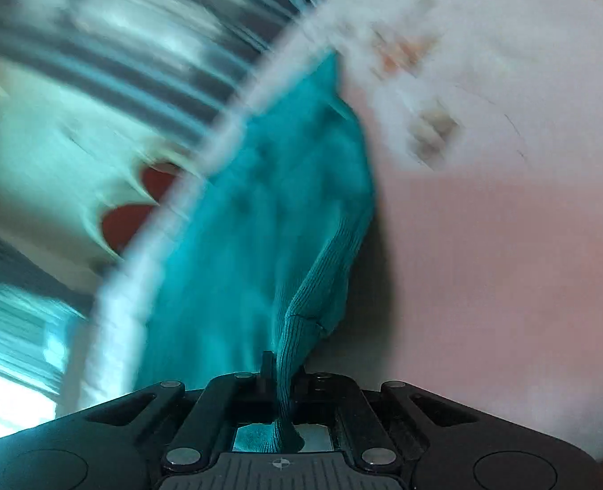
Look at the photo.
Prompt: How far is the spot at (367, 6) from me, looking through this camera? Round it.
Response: 39 cm

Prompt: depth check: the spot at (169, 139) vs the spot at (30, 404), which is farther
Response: the spot at (30, 404)

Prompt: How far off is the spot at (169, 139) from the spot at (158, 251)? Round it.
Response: 134 cm

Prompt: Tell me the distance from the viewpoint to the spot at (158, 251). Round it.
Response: 73 cm

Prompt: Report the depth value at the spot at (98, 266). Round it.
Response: 242 cm

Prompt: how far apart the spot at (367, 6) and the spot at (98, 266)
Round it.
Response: 275 cm

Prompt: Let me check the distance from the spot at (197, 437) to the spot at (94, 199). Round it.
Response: 252 cm

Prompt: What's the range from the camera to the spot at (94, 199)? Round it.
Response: 207 cm

